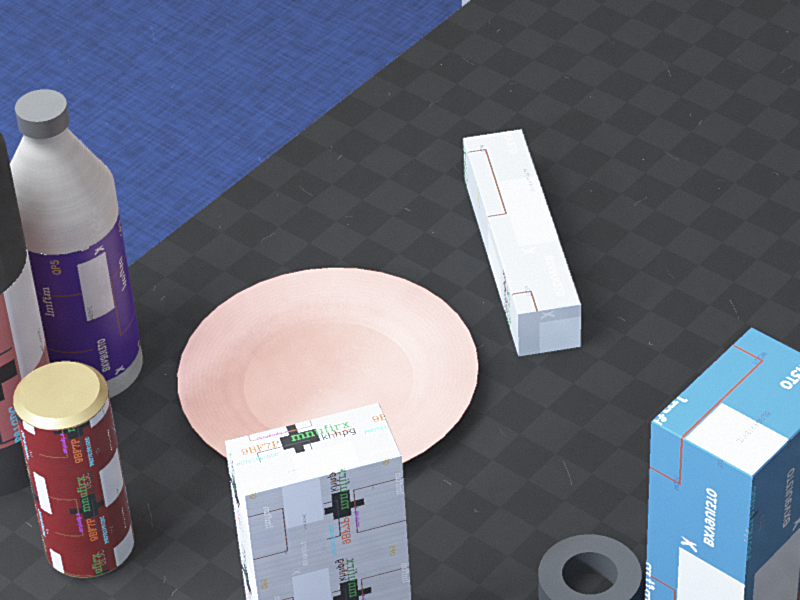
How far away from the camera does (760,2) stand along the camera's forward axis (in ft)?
6.097

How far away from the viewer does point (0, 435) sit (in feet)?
4.914

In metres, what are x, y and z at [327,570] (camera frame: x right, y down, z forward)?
(-0.039, 0.146, 1.358)

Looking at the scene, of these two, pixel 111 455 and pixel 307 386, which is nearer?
pixel 111 455

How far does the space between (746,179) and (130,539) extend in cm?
50.9

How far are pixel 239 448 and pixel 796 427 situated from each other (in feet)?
0.955

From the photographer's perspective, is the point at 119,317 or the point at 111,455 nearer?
the point at 111,455

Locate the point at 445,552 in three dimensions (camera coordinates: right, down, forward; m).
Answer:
(0.027, 0.149, 1.482)

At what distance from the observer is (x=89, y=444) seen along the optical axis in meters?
1.405

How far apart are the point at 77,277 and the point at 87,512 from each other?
0.511ft

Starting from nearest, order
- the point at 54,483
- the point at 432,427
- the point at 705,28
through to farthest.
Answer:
the point at 54,483 → the point at 432,427 → the point at 705,28

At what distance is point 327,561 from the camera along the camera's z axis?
135.3cm

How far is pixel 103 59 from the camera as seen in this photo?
9.405ft

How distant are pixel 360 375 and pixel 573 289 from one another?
145 mm

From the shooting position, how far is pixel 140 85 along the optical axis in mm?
2829

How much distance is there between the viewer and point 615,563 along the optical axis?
1445mm

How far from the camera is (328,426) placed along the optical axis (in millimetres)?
1332
